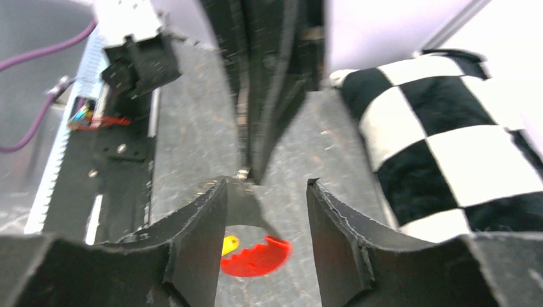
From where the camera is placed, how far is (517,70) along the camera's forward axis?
64.0cm

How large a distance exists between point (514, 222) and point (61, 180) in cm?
69.9

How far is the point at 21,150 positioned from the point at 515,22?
100.0cm

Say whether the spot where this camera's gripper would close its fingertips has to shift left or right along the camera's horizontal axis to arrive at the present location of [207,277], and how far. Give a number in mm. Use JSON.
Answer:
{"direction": "left", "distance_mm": 21}

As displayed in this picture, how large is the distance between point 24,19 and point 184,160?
0.36 metres

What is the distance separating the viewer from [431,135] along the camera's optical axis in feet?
1.83

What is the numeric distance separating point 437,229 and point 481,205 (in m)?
0.08

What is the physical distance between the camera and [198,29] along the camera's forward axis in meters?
0.69

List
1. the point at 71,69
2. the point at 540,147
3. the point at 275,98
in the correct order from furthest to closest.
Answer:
the point at 540,147 > the point at 71,69 > the point at 275,98

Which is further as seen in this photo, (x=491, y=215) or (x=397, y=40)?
(x=397, y=40)

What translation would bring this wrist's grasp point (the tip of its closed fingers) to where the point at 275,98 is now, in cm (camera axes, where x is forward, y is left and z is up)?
(1.5, -0.5, 5.0)

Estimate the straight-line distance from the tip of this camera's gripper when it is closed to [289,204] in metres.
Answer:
0.37

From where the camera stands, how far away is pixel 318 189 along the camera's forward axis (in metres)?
0.13

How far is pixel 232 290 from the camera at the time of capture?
38.4 cm

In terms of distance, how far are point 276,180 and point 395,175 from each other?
0.27m

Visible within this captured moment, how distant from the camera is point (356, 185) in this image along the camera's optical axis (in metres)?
0.63

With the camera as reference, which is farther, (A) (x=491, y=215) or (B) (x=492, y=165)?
(B) (x=492, y=165)

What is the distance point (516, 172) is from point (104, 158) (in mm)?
696

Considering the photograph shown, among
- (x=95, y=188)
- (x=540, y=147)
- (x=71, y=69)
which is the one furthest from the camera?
(x=540, y=147)

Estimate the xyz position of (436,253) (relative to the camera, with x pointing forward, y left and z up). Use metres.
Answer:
(0.040, -0.024, -0.014)

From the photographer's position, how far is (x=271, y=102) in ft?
0.53

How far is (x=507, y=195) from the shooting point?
48.3 cm

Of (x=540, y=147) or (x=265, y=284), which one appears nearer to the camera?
(x=265, y=284)

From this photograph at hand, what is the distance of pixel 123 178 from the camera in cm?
39.6

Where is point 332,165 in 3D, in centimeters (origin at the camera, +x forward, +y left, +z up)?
(63.0, -14.1, -2.5)

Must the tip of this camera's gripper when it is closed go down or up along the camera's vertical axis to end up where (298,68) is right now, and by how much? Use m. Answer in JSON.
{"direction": "up", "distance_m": 0.072}

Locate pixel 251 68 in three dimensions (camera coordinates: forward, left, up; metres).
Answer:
(0.156, 0.010, 0.049)
